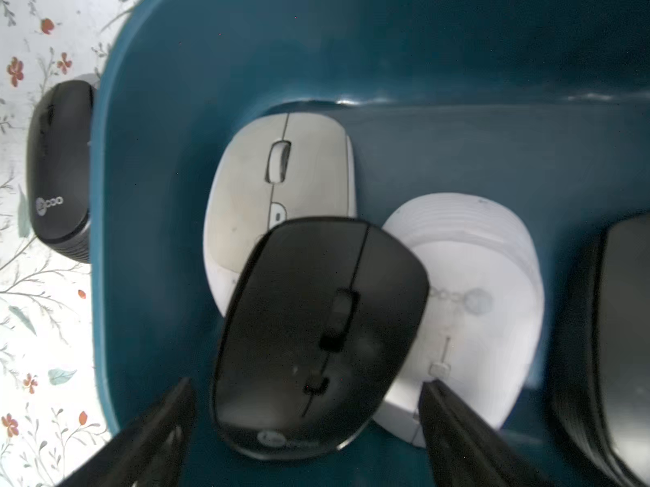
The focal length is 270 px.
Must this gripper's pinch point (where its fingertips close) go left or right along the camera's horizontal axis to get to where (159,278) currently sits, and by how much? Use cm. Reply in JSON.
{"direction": "left", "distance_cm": 5.7}

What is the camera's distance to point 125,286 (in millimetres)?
88

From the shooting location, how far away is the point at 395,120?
0.12 m

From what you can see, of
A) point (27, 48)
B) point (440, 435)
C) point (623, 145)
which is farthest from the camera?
point (27, 48)

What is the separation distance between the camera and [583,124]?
0.11 meters

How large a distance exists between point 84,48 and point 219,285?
0.18m

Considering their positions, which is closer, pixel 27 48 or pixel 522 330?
pixel 522 330

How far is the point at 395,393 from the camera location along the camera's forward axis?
10.7 cm

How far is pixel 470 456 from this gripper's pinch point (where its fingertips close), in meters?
0.05

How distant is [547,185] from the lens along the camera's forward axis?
113mm

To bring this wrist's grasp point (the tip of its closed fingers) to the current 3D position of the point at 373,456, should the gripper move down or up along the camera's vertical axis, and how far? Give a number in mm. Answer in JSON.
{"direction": "down", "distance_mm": 34}

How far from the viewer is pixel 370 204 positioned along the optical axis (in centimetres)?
12.8

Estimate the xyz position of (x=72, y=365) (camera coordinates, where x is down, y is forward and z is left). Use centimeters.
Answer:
(8.1, 18.4, 17.9)

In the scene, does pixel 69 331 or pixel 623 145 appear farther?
pixel 69 331

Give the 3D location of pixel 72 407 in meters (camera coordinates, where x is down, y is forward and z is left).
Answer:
(0.110, 0.188, 0.182)

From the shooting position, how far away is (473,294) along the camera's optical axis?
94 mm

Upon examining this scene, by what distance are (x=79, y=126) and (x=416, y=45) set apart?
169 millimetres

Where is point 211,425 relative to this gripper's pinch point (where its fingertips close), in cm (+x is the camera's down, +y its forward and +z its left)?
(2.1, 1.6, 4.3)

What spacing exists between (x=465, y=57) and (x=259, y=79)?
77 mm

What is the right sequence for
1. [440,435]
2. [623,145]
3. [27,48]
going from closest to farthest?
[440,435] < [623,145] < [27,48]

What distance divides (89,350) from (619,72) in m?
0.30

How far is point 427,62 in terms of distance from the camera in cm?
10.3

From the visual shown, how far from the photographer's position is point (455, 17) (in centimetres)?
8.6

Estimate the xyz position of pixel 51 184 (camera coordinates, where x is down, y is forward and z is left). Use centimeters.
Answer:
(-2.9, 13.5, 14.5)

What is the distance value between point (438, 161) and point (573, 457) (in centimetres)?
12.2

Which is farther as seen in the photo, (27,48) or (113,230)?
(27,48)
